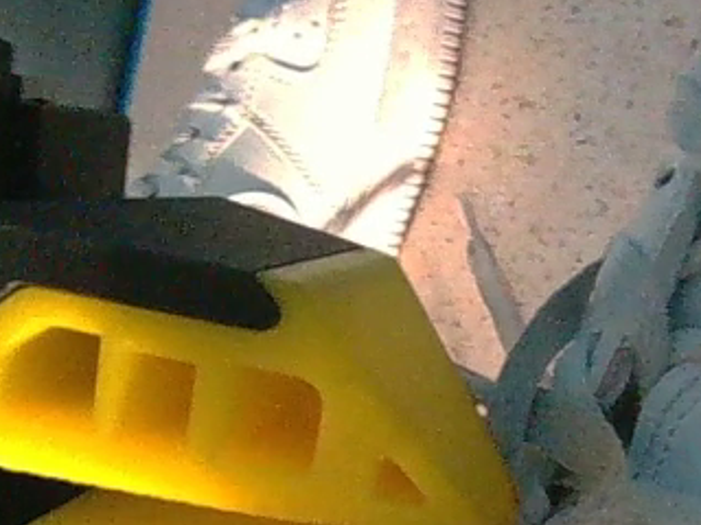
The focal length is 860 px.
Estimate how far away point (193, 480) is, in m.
0.09
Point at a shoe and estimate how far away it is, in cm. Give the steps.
Location: (314, 123)
Edges: (240, 10), (455, 78)
Span in pixels = sqrt((455 - 240)^2 + (78 - 10)^2) = 225 px
Actual span: about 7.6 cm
Depth = focal length * actual span / span in pixels = 860 * 7.6 / 225 = 29.0 cm
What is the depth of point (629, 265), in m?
0.12
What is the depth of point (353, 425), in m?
0.09
